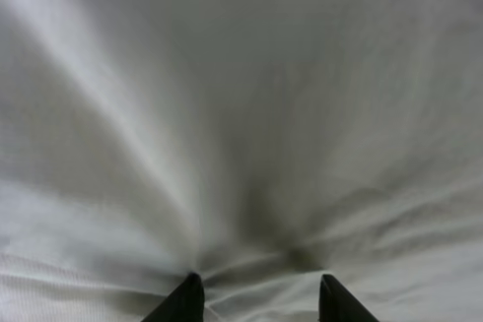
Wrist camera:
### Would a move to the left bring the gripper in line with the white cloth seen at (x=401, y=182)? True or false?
false

